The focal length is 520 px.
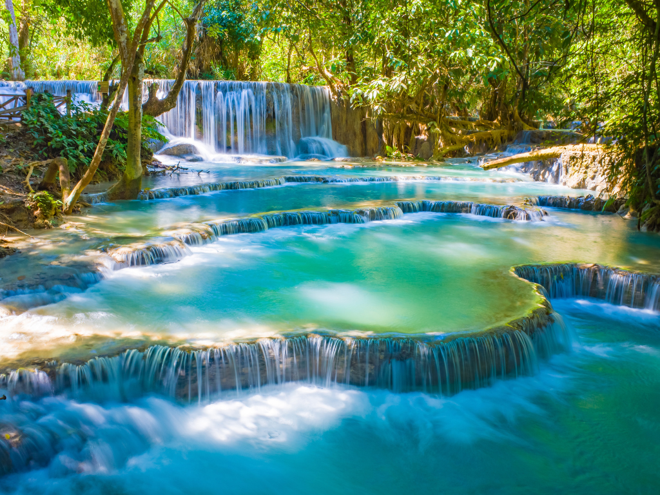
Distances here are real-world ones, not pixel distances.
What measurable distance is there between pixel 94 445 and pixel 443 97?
54.8 feet

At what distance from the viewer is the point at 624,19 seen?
8.41m

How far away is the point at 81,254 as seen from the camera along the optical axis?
6.11 meters

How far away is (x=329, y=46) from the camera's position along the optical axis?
19.3 metres

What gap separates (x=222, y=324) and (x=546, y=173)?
41.2 feet

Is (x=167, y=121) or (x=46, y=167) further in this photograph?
(x=167, y=121)

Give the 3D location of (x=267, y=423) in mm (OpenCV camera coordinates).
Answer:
(-466, 1308, 3877)

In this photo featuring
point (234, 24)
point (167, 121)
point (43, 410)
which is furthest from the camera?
point (234, 24)

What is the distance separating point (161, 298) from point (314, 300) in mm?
1590

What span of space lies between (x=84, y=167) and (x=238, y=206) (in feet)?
11.4

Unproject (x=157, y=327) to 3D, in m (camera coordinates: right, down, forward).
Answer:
(-1.55, 0.72, 4.70)

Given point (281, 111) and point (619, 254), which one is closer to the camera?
point (619, 254)

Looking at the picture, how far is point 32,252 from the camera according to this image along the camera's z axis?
20.1 feet

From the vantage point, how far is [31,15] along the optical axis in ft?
65.4

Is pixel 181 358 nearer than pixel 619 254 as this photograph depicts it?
Yes

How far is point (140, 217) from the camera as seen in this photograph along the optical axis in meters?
8.70

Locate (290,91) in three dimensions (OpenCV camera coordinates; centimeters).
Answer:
(-158, -622, 2088)

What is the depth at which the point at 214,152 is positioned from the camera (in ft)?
63.7

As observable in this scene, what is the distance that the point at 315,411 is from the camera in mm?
4020

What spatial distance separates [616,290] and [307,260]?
3.74 meters

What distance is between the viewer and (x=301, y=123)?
70.1 ft

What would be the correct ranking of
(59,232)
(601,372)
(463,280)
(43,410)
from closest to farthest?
(43,410)
(601,372)
(463,280)
(59,232)

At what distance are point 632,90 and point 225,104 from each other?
15134 millimetres
